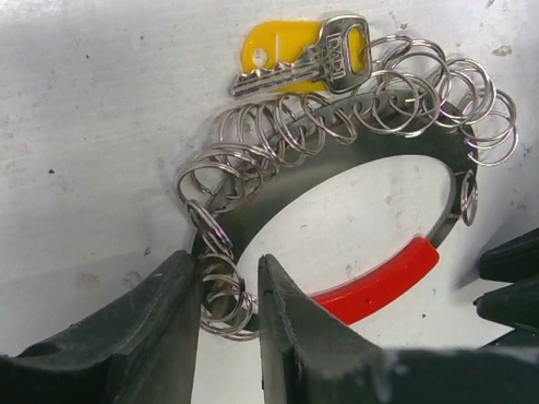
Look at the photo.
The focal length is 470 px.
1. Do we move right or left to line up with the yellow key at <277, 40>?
right
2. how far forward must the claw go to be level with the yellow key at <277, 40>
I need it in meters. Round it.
~0.06 m
